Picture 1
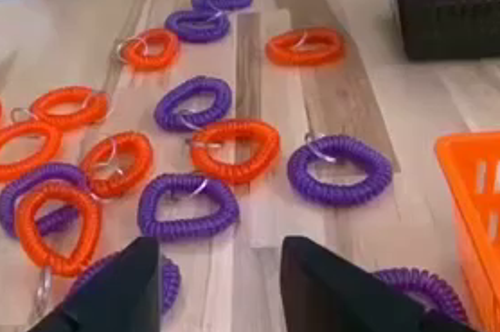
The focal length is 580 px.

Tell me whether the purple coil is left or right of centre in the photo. Left.
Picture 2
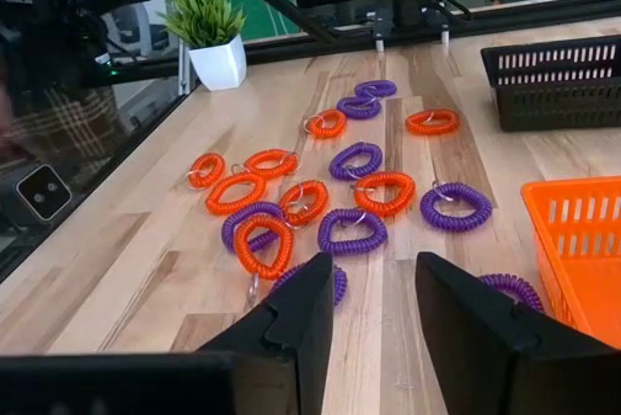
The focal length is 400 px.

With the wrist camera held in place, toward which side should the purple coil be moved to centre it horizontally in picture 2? Left.
